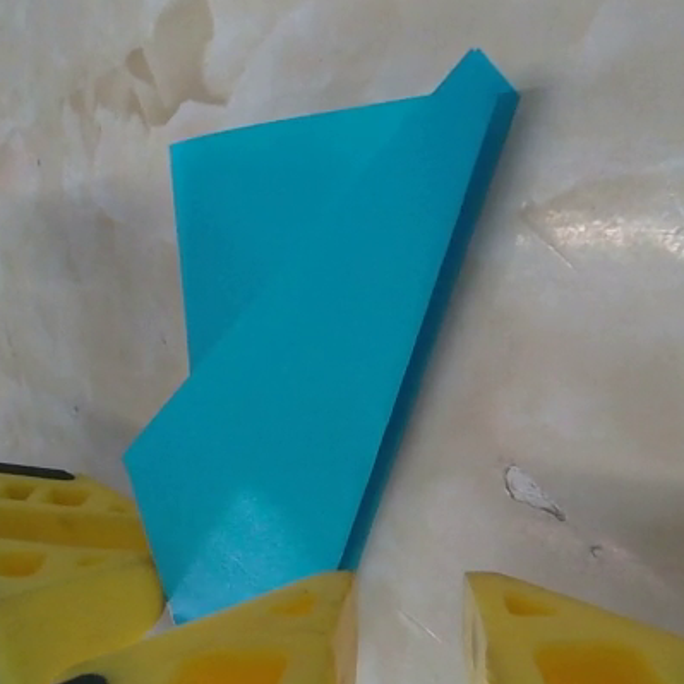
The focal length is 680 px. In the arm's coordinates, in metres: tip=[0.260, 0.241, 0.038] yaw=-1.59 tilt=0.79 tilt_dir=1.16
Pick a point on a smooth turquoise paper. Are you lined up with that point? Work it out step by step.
Smooth turquoise paper: at (324, 223)
Where the gripper would land if lowered vertically: (523, 538)
Error right in the picture ~ -0.035 m
Error up in the picture ~ 0.052 m
Picture right, in the arm's axes = (cos(yaw), sin(yaw)) = (cos(-1.59), sin(-1.59)) = (-0.019, -1.000)
Picture up, in the arm's axes = (-sin(yaw), cos(yaw)) = (1.000, -0.019)
Move = error right * picture right + error up * picture up = -0.035 * (-0.019, -1.000) + 0.052 * (1.000, -0.019) = (0.053, 0.034) m
Target = tip + move = (0.260, 0.241) + (0.053, 0.034) = (0.313, 0.275) m
Length of the move = sqrt(0.053**2 + 0.034**2) = 0.063 m
Lined up (within 0.02 m)? 0.063 >= 0.02, so no
